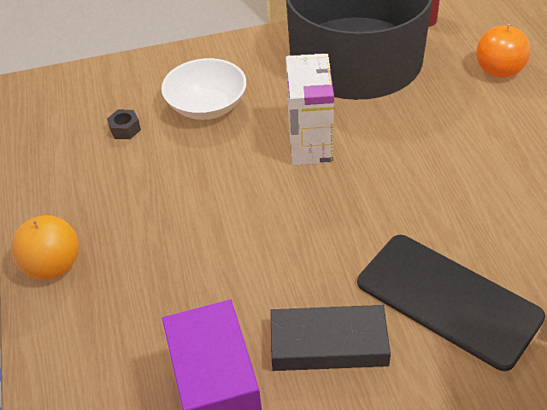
How far would I have to move to get from the bowl seen at (204, 88) to the phone seen at (452, 301) in a straight line?
Answer:
405 millimetres
The box seen at (329, 337) is how far from the spot at pixel (438, 275)?
Answer:
129 millimetres
Tell me which of the box seen at (329, 337) and the bowl seen at (204, 88) sits nearer to the lens.
Answer:
the box
i need the depth for the phone seen at (452, 301)
Answer:
700 millimetres
please estimate depth for the spot at pixel (327, 327)
Answer:
673 millimetres
how far between the spot at pixel (196, 387) and the spot at pixel (23, 207)
Answer:
347 millimetres
Going by depth from the camera, is the spot at pixel (23, 207) the nearer one relative to the spot at pixel (288, 339)? True or false?
Answer:
false
